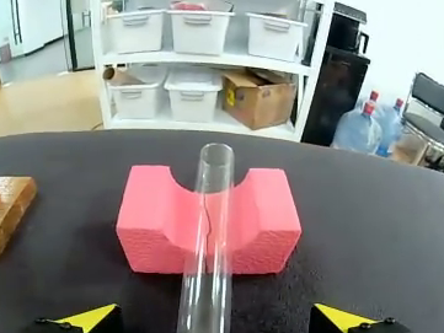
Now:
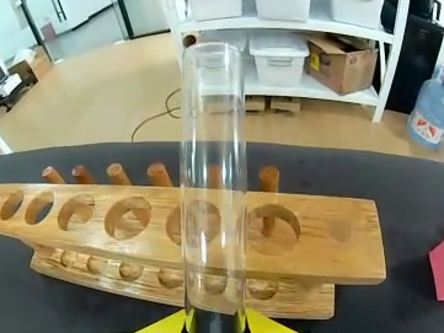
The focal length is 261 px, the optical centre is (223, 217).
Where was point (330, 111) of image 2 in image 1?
hidden
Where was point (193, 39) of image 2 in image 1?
[112, 73]
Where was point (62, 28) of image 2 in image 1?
[16, 52]
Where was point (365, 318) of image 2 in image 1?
[26, 268]
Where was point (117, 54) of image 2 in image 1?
[59, 85]
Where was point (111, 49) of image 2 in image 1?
[54, 79]
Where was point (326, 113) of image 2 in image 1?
hidden
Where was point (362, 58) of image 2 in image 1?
[276, 91]
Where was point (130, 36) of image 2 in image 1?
[74, 68]
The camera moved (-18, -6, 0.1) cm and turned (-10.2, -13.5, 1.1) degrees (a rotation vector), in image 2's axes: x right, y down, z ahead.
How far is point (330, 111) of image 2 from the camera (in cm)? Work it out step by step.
In image 1: hidden, so can't triangulate
Depth ~ 140.3 cm
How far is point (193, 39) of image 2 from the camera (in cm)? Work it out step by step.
In image 1: (112, 73)
Lens distortion: too large to triangulate
Depth ~ 106.0 cm
